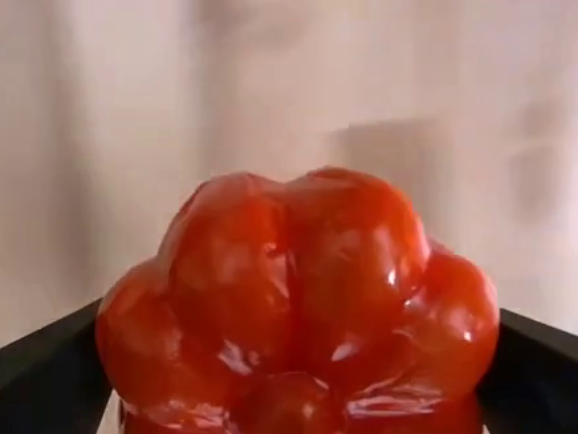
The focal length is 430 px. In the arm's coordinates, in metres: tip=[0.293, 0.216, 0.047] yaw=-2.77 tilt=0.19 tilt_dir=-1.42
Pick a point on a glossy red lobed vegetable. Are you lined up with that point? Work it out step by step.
Glossy red lobed vegetable: pixel (297, 305)
Going straight down, the gripper lands at: (291, 314)
Error right in the picture ≈ -0.005 m
Error up in the picture ≈ 0.015 m
Picture right, in the arm's axes = (cos(yaw), sin(yaw)) = (cos(-2.77), sin(-2.77)) = (-0.932, -0.363)
Picture up, in the arm's axes = (-sin(yaw), cos(yaw)) = (0.363, -0.932)
Move = error right · picture right + error up · picture up = -0.005 · (-0.932, -0.363) + 0.015 · (0.363, -0.932) = (0.010, -0.012) m
Target = tip + move = (0.293, 0.216) + (0.010, -0.012) = (0.303, 0.204) m
Length of the move = √(0.010² + (-0.012)²) = 0.016 m
Lined up (within 0.02 m)? 0.016 < 0.02, so yes
